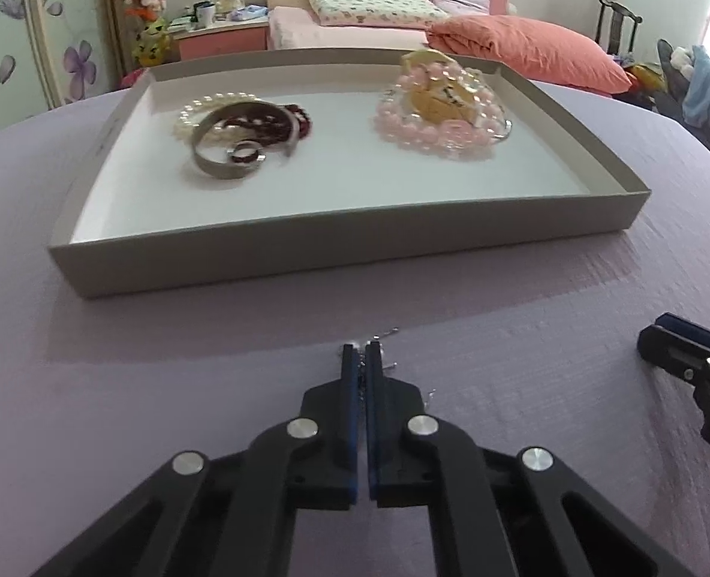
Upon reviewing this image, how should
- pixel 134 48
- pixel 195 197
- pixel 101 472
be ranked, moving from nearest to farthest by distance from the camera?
pixel 101 472
pixel 195 197
pixel 134 48

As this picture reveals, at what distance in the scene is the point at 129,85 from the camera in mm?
1331

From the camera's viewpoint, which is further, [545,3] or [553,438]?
[545,3]

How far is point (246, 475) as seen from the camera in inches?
2.58

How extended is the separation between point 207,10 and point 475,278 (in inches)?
76.08

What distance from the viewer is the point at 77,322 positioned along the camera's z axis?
131mm

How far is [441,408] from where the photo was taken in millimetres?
127

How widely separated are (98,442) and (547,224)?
0.22 m

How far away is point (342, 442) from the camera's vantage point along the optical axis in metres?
0.08

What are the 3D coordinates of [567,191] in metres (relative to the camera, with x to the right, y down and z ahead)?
(0.146, -0.065, 0.217)

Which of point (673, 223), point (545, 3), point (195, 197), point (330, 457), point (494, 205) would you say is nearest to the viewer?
point (330, 457)

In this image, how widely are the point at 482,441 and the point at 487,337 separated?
0.148 ft

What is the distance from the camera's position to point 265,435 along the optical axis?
7.8 centimetres

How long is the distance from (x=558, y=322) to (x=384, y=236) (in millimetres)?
91

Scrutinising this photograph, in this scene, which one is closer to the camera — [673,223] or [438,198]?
[438,198]

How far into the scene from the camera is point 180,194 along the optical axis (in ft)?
0.60

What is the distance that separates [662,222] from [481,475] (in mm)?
281

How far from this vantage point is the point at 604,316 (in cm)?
15.7

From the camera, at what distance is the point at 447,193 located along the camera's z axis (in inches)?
7.92

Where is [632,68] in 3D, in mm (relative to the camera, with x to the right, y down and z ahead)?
(1706, -1311, 1460)

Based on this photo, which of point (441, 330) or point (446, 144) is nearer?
point (441, 330)

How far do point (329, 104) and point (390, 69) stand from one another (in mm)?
75

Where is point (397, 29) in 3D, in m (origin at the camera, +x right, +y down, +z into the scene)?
(0.193, -1.191, 1.392)
